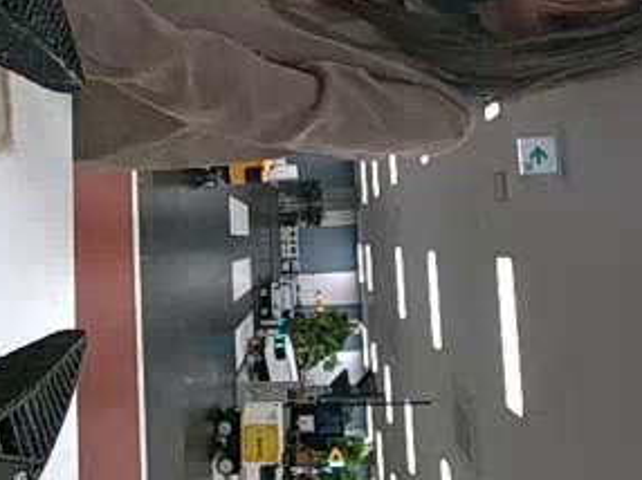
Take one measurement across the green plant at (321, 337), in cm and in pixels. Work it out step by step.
Real size ≈ 89.6 cm
Edges: (321, 315), (321, 362)
Size in pixels = 362 - 315 = 47 px
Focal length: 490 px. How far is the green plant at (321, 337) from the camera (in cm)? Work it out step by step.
Distance from the camera = focal length * real size / size in pixels = 490 * 89.6 / 47 = 934.1 cm
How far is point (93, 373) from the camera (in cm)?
250.8
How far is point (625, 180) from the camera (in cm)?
244.0
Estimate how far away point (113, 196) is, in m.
2.850
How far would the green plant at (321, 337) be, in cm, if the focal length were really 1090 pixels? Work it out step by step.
Distance from the camera = focal length * real size / size in pixels = 1090 * 89.6 / 47 = 2078.0 cm
